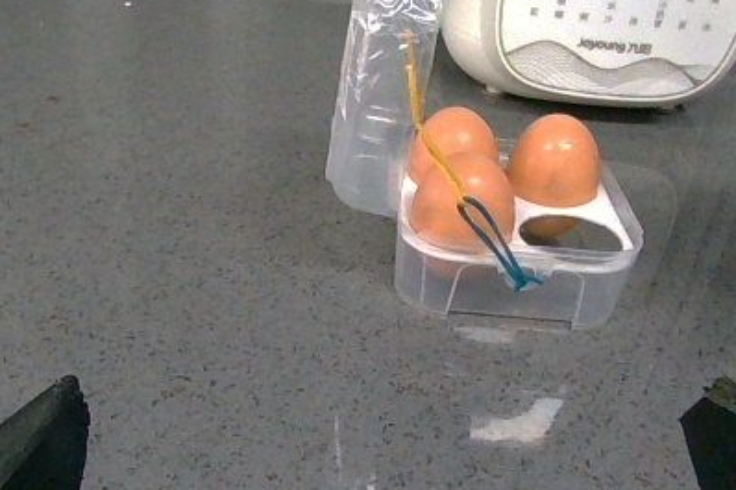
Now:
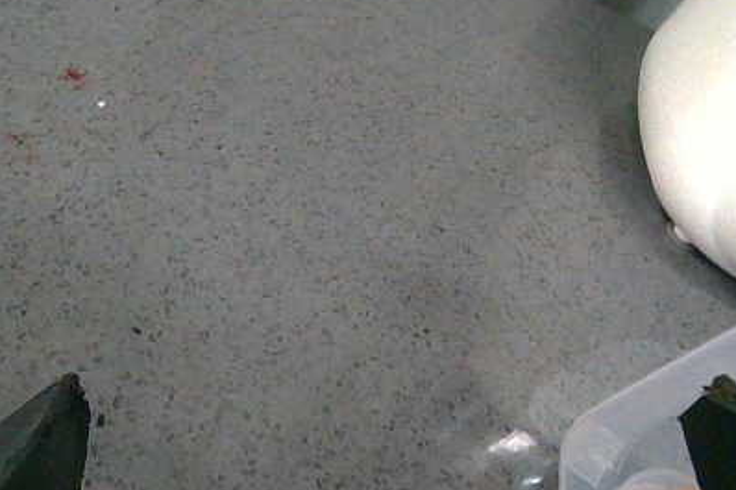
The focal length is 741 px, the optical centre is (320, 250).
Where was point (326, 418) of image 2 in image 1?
[233, 190]
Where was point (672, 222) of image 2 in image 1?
[482, 84]
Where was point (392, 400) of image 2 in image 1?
[277, 178]
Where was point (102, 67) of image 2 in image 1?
[71, 93]
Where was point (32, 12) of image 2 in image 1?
[24, 82]
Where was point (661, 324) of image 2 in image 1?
hidden
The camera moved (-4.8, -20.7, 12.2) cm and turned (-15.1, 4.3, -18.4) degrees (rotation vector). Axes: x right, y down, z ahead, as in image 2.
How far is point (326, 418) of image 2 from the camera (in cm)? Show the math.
Same point in image 1: (233, 190)
Lens distortion: small
Corrected for the turn = (233, 190) rotated by (15.1, -4.3, 18.4) degrees = (227, -51)
Shift in y = -51 - 418 = -469 px
Pixels from centre = -51 - 250 = -301 px
Depth = (focal length * move down - pixels from centre * move ahead) / shift = (741 * (-20.7) - (-301) * 12.2) / (-469) = (-15338.7 - (-3672.2)) / (-469) = -11666.5 / (-469) = 24.9 cm
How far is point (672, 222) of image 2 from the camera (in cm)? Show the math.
Same point in image 1: (482, 84)
Lens distortion: small
Corrected for the turn = (482, 84) rotated by (15.1, -4.3, 18.4) degrees = (517, -73)
Shift in y = -73 - 222 = -295 px
Pixels from centre = -73 - 250 = -323 px
Depth = (focal length * move down - pixels from centre * move ahead) / shift = (741 * (-20.7) - (-323) * 12.2) / (-295) = (-15338.7 - (-3940.6)) / (-295) = -11398.1 / (-295) = 38.6 cm
